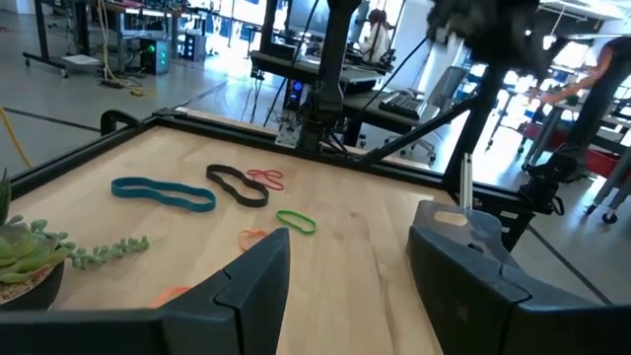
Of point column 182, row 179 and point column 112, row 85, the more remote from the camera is point column 112, row 85.
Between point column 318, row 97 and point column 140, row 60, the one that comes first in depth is point column 318, row 97.
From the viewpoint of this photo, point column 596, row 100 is 690 millimeters away.
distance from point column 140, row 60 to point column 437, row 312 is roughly 5585 millimeters
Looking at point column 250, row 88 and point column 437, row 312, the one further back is point column 250, row 88.
